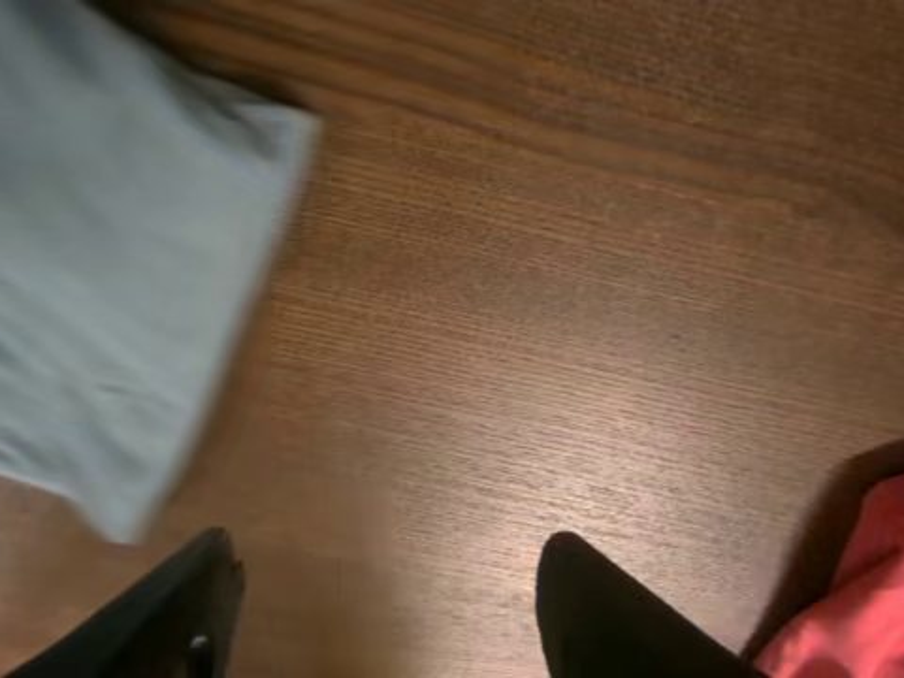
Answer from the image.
Q1. How should the gripper move sideways to get away from the pale blue garment located at (46, 181): to the left or to the right?
A1. Right.

Q2. Would moving right or moving left take the gripper away from the cloth located at (901, 624)?
A2. Left.

Q3. Should the cloth located at (901, 624) go down or up in the frame in order to reach the pale blue garment located at (46, 181)?
A3. Up.

